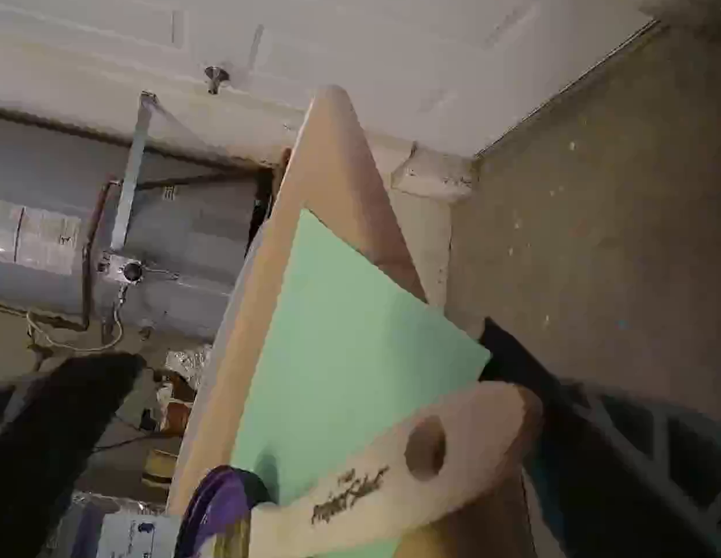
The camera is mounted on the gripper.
Q: In this picture, how far from the camera is point (186, 45)?
A: Approximately 137cm
Q: Compared with point (165, 151), is the brush seen at (362, 503) closer to the camera? True or false?
A: True
Q: Give me the range from the camera to point (510, 448).
A: Approximately 9cm
Q: How far from the camera would you say point (35, 303) is?
A: Approximately 174cm
Q: Which one's further back, point (205, 244) or point (430, 340)?
A: Point (205, 244)
Q: Quick one: depth of point (113, 110)?
A: Approximately 170cm
Q: Estimate the true distance between the brush seen at (362, 503) and point (430, 340).
A: Approximately 4cm
